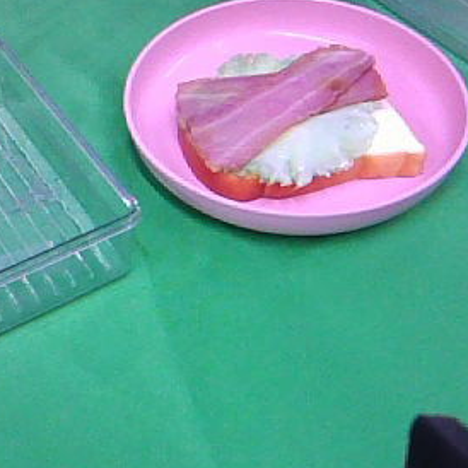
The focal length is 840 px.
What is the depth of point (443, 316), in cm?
44.4
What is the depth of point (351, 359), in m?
0.427
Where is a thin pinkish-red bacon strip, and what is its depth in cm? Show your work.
Pixel: (231, 117)
Edges: (182, 133), (382, 82)
Span in the image = sqrt((382 - 182)**2 + (133 - 82)**2) = 206 px
Physical span ~ 12.9 cm
Depth = focal length * physical span / span in the image = 840 * 12.9 / 206 = 52.6 cm
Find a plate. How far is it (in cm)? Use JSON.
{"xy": [284, 26], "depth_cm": 58.5}
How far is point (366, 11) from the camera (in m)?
0.570
